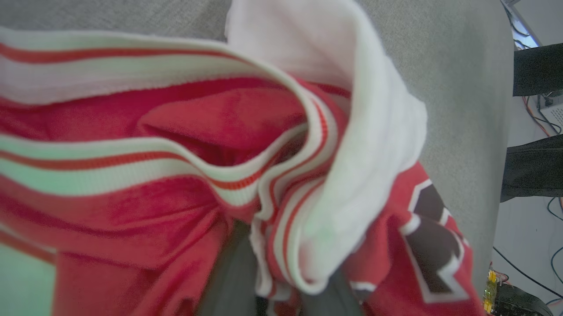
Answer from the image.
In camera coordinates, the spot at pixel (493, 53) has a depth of 23 cm.
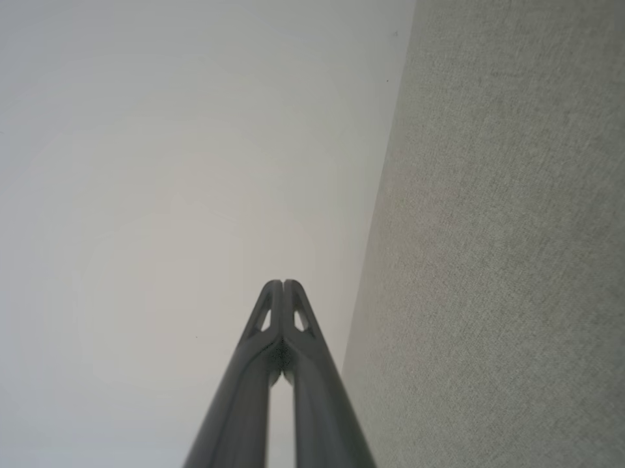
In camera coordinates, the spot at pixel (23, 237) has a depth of 54 cm.
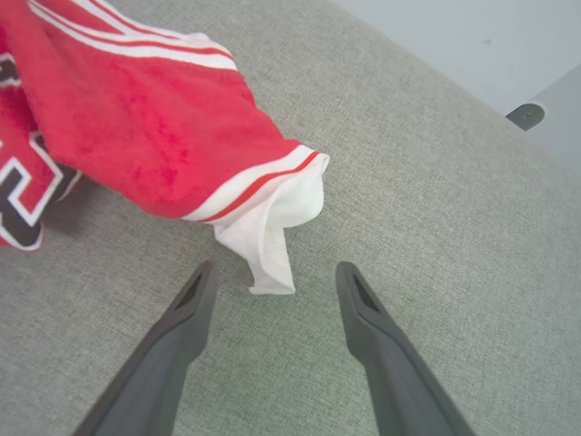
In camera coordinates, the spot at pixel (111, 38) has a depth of 13 cm.
